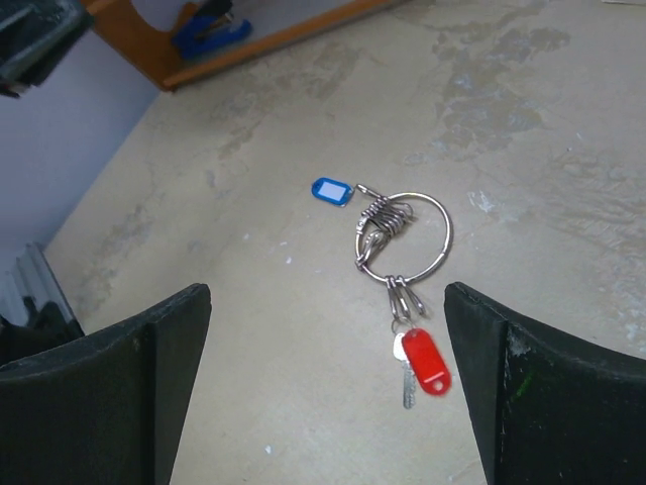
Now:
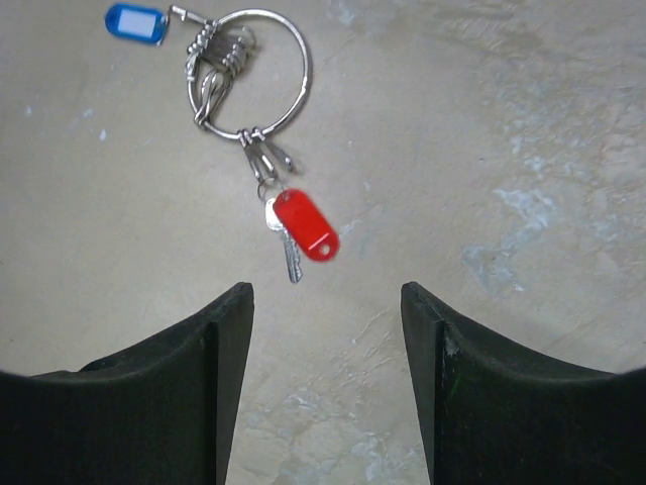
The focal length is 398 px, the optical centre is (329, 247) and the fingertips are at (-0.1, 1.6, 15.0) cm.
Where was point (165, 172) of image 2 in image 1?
[325, 295]
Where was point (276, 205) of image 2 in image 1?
[404, 339]
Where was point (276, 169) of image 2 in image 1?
[410, 311]
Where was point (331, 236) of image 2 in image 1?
[445, 376]
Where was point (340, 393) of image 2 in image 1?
out of view
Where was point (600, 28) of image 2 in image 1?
out of view
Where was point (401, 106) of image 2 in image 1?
[522, 279]
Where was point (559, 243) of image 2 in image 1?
out of view
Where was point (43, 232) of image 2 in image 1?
[229, 321]
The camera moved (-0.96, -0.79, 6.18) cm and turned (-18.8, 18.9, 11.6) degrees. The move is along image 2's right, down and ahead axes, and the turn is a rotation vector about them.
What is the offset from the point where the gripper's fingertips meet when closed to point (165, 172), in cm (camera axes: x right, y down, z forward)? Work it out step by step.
Same point in image 1: (325, 295)
Lens distortion: small
Corrected for the turn = (325, 295) rotated by (18.8, -18.9, -11.6) degrees = (184, 176)
Parallax in x = 184 − 165 = 19 px
Pixels from centre = 184 − 329 = -145 px
Depth = (focal length × move right − pixels from centre × move ahead) / parallax = (398 × (-0.96) − (-145) × 6.18) / 19 = (-382.08 − (-896.1)) / 19 = 514.02 / 19 = 27.1 cm
Right of the camera ≈ -11.3 cm
Down from the camera ≈ -5.2 cm
Offset = (right, down, depth) − fingertips = (-11.3, -5.2, 27.1) − (-0.1, 1.6, 15.0) = (-11.2, -6.8, 12.1) cm
Between the fingers? no
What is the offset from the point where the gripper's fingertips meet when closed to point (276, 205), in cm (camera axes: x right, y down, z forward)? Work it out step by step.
Same point in image 1: (404, 339)
Lens distortion: small
Corrected for the turn = (404, 339) rotated by (18.8, -18.9, -11.6) degrees = (274, 203)
Parallax in x = 274 − 276 = -2 px, too small to triangulate
Estimated depth ≈ 24.2 cm
Right of the camera = (x − centre x) × depth / focal length = (276 − 329) × 24.2 / 398 = -3.2 cm
Down from the camera = (y − centre y) × depth / focal length = (205 − 247) × 24.2 / 398 = -2.6 cm
Offset = (right, down, depth) − fingertips = (-3.2, -2.6, 24.2) − (-0.1, 1.6, 15.0) = (-3.1, -4.2, 9.2) cm
Between the fingers? no
